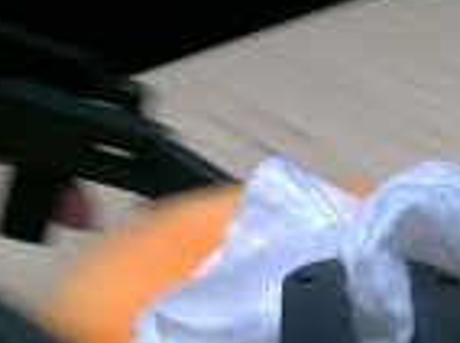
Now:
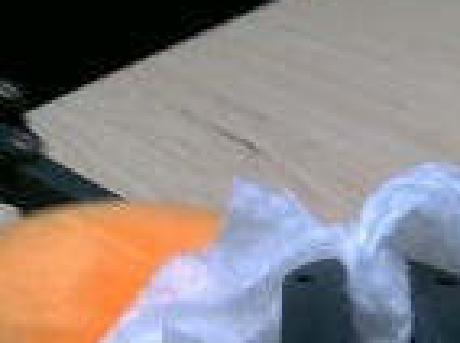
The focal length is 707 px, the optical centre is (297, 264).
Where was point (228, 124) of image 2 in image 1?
[266, 138]
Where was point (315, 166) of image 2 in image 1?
[357, 190]
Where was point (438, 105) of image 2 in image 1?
out of view
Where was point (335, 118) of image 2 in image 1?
[376, 142]
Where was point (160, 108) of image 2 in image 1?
[196, 114]
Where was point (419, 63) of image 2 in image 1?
out of view
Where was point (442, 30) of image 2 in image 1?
out of view
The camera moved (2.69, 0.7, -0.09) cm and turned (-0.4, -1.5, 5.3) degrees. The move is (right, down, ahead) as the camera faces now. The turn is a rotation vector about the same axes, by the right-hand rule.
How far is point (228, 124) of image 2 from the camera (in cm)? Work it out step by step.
Same point in image 1: (266, 138)
Lens distortion: small
Corrected for the turn = (266, 138) rotated by (0.4, 1.5, -5.3) degrees = (273, 136)
Parallax in x = 273 - 228 = 45 px
Pixels from centre = 273 - 297 = -24 px
Depth = (focal length * move right - pixels from centre * move ahead) / parallax = (707 * 2.69 - (-24) * (-0.09)) / 45 = (1901.83 - 2.16) / 45 = 1899.67 / 45 = 42.2 cm
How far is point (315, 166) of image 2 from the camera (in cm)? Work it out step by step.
Same point in image 1: (357, 190)
Lens distortion: small
Corrected for the turn = (357, 190) rotated by (0.4, 1.5, -5.3) degrees = (368, 179)
Parallax in x = 368 - 315 = 53 px
Pixels from centre = 368 - 297 = 71 px
Depth = (focal length * move right - pixels from centre * move ahead) / parallax = (707 * 2.69 - 71 * (-0.09)) / 53 = (1901.83 - (-6.39)) / 53 = 1908.22 / 53 = 36.0 cm
